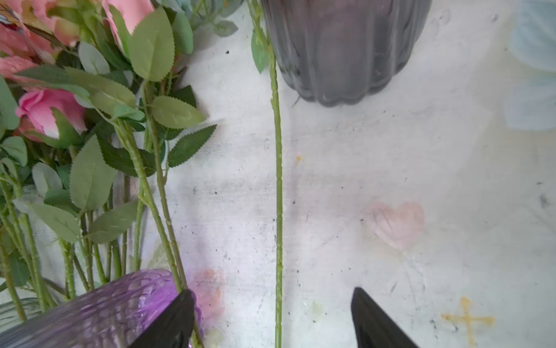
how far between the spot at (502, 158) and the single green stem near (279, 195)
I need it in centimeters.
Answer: 16 cm
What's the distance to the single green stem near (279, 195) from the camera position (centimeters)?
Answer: 18 cm
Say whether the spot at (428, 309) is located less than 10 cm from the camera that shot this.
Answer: no
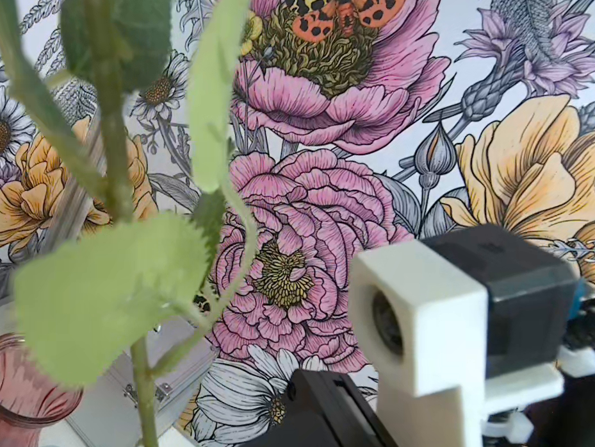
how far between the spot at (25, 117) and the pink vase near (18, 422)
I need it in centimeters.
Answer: 39 cm
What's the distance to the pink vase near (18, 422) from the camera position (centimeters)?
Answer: 31 cm
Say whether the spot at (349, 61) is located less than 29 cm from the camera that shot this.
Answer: no
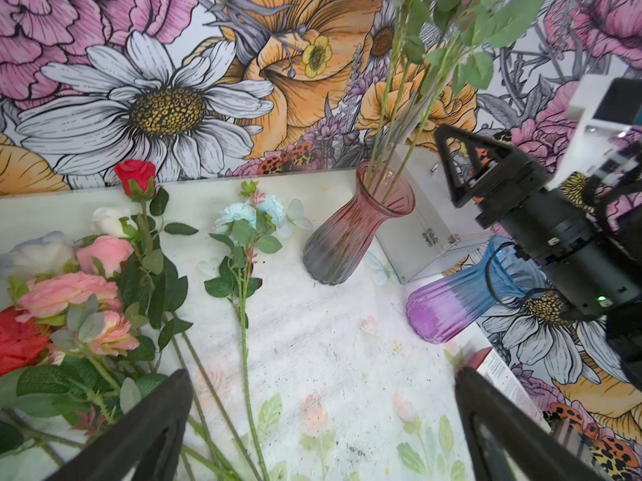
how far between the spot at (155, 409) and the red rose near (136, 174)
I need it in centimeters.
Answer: 45 cm
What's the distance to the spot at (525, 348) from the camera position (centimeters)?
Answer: 63 cm
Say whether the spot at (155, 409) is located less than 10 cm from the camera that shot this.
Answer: yes
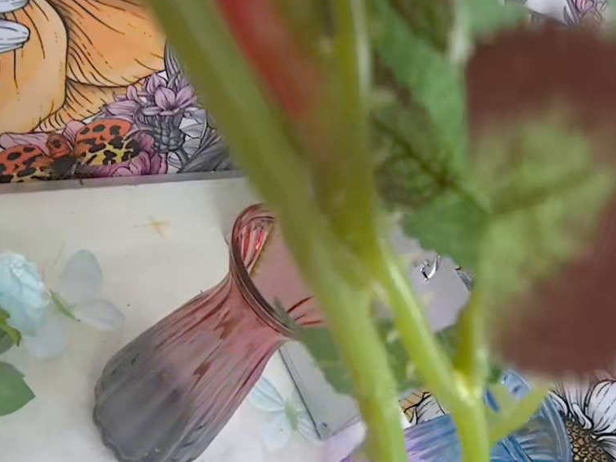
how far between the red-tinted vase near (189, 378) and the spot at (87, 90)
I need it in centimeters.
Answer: 28 cm
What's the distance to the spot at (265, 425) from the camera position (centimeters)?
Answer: 55 cm
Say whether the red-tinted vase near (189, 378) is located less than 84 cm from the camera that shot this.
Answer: yes
